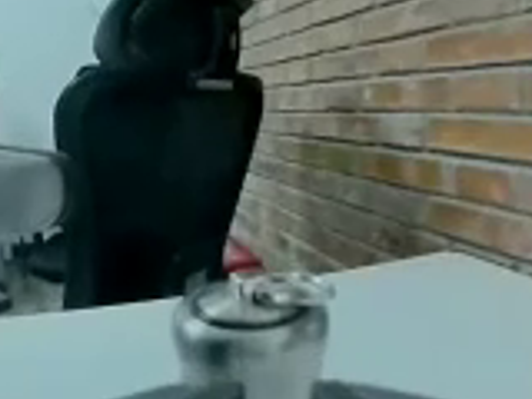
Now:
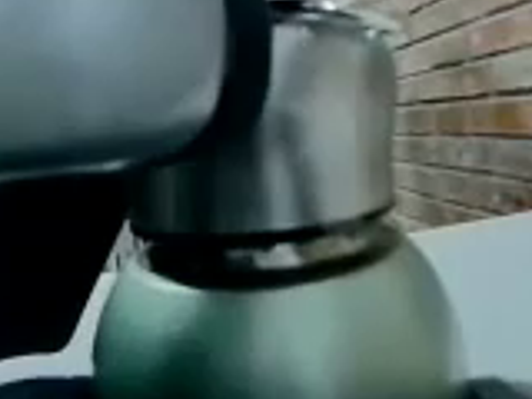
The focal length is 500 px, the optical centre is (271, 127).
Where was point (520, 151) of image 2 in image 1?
[398, 198]
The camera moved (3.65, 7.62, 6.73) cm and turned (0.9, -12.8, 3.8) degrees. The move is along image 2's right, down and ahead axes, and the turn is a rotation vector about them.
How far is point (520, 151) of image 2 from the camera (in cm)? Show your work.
Same point in image 1: (398, 198)
Lens distortion: too large to triangulate
Depth: about 67.2 cm
